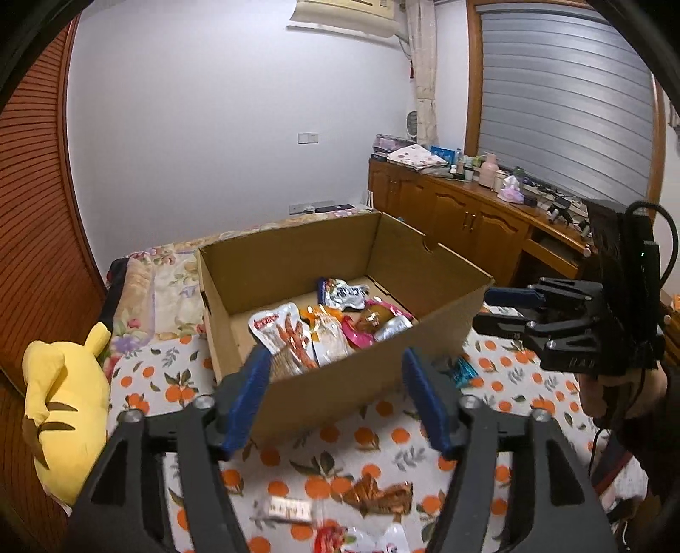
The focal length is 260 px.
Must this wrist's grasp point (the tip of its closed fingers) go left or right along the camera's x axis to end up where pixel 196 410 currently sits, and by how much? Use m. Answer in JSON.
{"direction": "left", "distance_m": 0.045}

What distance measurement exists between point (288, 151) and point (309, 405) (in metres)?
2.028

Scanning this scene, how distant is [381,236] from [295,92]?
1.831 m

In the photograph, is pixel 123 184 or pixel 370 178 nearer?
pixel 123 184

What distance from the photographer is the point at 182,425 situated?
0.061m

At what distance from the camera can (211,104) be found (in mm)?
1365

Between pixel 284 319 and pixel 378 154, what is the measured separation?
213.7cm

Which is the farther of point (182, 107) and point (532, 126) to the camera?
point (182, 107)

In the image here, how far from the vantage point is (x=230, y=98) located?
4.612ft

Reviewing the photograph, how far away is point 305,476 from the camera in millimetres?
202

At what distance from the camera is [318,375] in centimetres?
18.1

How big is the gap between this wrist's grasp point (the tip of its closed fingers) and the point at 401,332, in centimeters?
9.2

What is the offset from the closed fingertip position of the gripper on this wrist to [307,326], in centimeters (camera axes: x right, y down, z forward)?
(-4.1, 2.5, 22.5)

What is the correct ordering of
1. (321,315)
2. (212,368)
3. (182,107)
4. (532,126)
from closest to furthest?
(212,368)
(321,315)
(532,126)
(182,107)

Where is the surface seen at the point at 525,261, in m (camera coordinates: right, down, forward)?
(1.078, -0.119, 1.221)

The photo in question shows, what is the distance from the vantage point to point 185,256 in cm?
107.5

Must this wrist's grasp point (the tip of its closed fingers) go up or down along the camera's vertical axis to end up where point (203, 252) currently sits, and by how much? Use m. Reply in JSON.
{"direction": "up", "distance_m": 0.076}

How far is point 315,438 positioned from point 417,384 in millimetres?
200

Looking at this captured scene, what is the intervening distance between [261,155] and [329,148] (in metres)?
0.575

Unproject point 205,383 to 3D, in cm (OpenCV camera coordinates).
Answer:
(-16.8, 12.8, 28.3)

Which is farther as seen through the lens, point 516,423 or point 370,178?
point 370,178

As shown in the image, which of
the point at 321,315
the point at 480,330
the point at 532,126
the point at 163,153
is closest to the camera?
the point at 480,330

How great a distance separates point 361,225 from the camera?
0.432 metres

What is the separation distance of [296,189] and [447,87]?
5.120 ft

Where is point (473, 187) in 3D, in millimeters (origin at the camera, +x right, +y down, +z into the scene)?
(885, -621, 1463)

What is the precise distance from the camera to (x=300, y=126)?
1.773 meters

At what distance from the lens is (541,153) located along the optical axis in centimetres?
117.8
